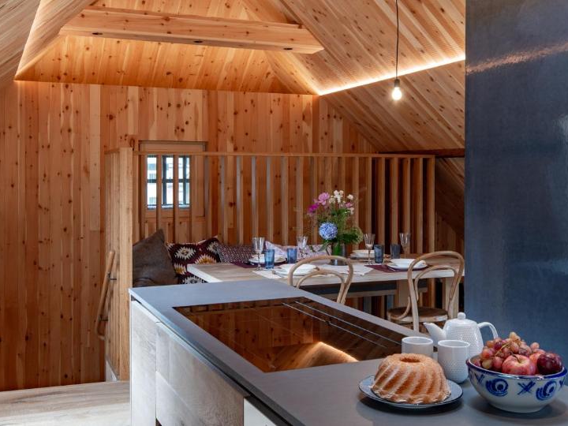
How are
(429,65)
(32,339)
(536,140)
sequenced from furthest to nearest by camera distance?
(32,339), (429,65), (536,140)

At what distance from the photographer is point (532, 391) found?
1.35 metres

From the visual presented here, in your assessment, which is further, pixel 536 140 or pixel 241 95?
pixel 241 95

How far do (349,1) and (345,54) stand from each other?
0.81 m

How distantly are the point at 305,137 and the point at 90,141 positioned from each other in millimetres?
2182

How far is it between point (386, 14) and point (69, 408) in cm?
339

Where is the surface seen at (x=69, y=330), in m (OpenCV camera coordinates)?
(-1.96, 1.08, 6.45)

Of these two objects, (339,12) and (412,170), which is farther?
(412,170)

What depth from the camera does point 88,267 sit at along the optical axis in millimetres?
6481

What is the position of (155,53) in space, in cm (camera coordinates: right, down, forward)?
(-123, -153, 673)

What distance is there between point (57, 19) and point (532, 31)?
134 inches

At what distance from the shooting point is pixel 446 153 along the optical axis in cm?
633

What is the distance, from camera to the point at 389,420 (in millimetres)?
1371

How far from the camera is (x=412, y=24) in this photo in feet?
16.3

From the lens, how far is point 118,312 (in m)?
4.79

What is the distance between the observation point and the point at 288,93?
24.4 feet

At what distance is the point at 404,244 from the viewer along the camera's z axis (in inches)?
199

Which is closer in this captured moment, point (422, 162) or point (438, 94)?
point (438, 94)

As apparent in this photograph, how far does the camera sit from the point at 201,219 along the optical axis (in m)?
6.89

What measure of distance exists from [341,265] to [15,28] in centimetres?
241

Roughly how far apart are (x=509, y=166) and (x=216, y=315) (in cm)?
113

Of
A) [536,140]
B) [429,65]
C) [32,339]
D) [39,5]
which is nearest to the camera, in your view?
[536,140]

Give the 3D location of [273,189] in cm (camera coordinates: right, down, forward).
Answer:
(-11, -24, 715)
